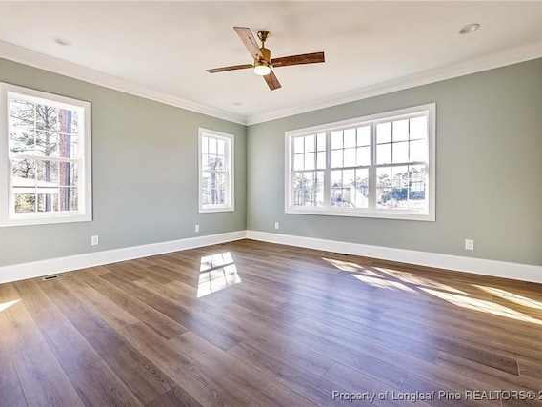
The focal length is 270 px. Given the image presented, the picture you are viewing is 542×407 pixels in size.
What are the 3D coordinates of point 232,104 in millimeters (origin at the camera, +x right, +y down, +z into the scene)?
(-755, -1939, 5256)

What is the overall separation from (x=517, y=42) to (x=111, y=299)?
17.4ft

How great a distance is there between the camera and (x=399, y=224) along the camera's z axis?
14.2 ft

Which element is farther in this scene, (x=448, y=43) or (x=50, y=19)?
(x=448, y=43)

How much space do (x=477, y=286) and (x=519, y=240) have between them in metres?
0.89

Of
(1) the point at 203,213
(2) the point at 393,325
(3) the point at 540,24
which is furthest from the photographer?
(1) the point at 203,213

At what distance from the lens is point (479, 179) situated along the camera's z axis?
12.1 feet

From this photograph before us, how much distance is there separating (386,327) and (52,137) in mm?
4526

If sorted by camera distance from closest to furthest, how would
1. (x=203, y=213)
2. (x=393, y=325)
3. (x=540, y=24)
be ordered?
1. (x=393, y=325)
2. (x=540, y=24)
3. (x=203, y=213)

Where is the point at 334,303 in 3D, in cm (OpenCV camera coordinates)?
(62, 97, 265)

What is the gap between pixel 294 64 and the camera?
287 cm

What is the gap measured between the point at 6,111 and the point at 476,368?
508 cm

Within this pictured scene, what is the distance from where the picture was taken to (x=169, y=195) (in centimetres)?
486

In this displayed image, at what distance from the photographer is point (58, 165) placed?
142 inches

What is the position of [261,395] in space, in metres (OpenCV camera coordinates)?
(-0.05, 1.01, 1.43)

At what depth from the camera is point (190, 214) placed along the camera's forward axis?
5215 millimetres

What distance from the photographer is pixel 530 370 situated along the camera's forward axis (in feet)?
5.54

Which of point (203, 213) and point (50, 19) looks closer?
point (50, 19)

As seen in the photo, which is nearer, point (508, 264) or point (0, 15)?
point (0, 15)

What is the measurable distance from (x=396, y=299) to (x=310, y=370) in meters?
1.52

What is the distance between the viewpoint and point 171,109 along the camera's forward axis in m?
4.85

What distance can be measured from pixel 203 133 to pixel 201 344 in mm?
4396

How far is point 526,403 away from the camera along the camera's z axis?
4.67 feet
